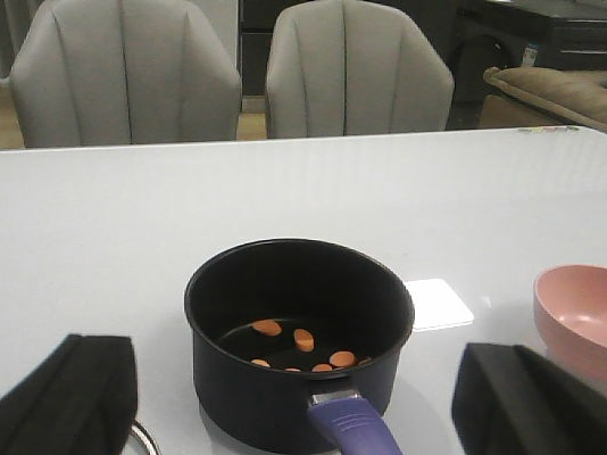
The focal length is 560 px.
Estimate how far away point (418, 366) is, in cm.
48.2
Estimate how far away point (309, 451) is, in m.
0.391
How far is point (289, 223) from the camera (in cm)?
69.6
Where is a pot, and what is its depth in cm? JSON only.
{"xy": [323, 289], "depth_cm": 49.4}
